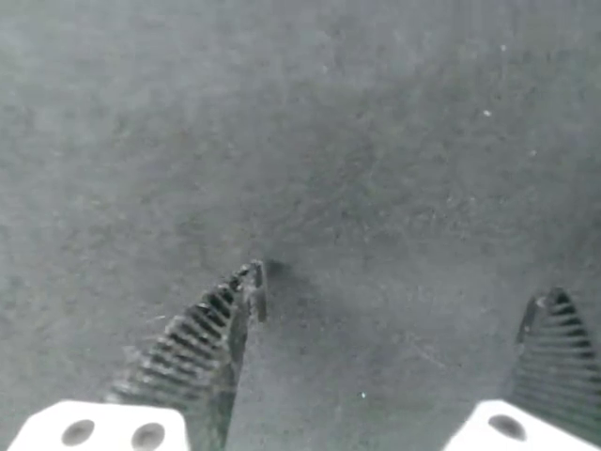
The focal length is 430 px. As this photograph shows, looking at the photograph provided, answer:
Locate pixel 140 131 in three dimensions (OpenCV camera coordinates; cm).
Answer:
(-4.1, -2.4, 11.3)

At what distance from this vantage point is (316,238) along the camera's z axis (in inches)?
4.73

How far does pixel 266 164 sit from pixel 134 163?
3.6 centimetres

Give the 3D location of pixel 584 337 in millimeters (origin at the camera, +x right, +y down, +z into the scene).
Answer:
(56, 23, 82)

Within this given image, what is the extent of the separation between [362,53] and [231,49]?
0.106ft

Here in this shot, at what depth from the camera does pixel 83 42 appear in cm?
10.7

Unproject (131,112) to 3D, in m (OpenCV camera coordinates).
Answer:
(-0.043, -0.028, 0.111)

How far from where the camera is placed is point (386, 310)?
127 millimetres

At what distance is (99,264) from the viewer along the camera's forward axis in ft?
0.410

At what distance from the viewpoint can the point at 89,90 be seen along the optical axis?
0.110m

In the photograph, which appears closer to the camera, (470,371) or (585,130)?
(585,130)

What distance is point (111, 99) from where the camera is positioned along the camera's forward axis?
111 millimetres

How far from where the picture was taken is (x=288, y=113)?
0.360 feet

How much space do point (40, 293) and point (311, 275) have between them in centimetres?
8.1

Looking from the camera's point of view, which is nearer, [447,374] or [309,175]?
[309,175]

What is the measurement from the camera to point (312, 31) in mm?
104

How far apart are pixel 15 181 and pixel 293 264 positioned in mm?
81

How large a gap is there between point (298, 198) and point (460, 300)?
2.25 inches

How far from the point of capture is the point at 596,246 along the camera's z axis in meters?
0.120

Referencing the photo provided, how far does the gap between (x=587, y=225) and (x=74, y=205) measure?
0.466 ft
